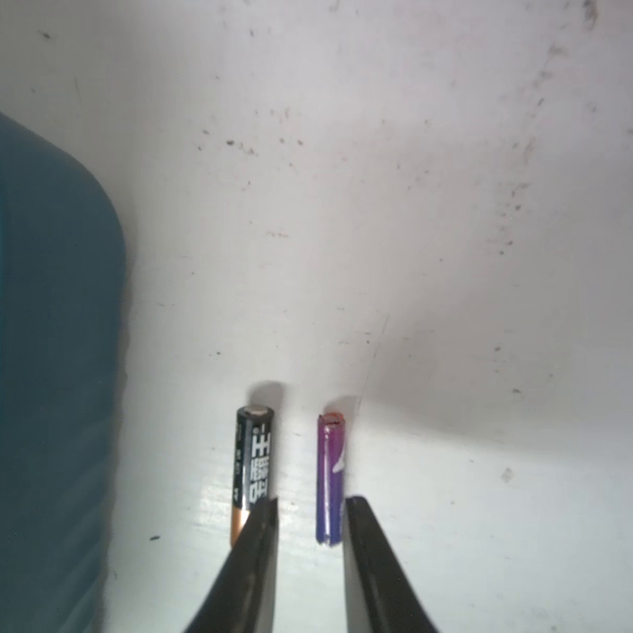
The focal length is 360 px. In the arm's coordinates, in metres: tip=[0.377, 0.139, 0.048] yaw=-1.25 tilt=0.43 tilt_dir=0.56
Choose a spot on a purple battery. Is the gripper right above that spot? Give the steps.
Purple battery: at (329, 482)
Where the gripper would land: (314, 462)
Gap right in the picture ≈ 0.005 m
Gap up in the picture ≈ -0.007 m
Picture right, in the arm's axes = (cos(yaw), sin(yaw)) = (cos(-1.25), sin(-1.25)) = (0.315, -0.949)
Picture up, in the arm's axes = (-sin(yaw), cos(yaw)) = (0.949, 0.315)
Move = gap right × picture right + gap up × picture up = 0.005 × (0.315, -0.949) + (-0.007) × (0.949, 0.315) = (-0.005, -0.007) m
Goal = tip + move = (0.377, 0.139) + (-0.005, -0.007) = (0.372, 0.132) m
Distance to move = √((-0.005)² + (-0.007)²) = 0.009 m
Lined up (within 0.02 m)? 0.009 < 0.02, so yes
